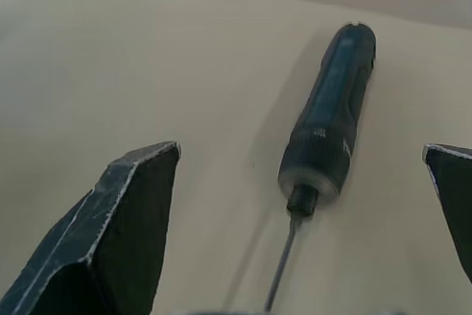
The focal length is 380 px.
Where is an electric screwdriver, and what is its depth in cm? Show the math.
Pixel: (332, 113)
Endpoints: (282, 157), (346, 178)
Span in the image = sqrt((346 - 282)^2 + (178 - 157)^2) = 67 px
Physical span ≈ 3.5 cm
Distance = focal length * physical span / span in the image = 380 * 3.5 / 67 = 19.9 cm
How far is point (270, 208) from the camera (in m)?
0.195
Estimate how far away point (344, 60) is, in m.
0.249
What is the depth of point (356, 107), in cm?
23.0
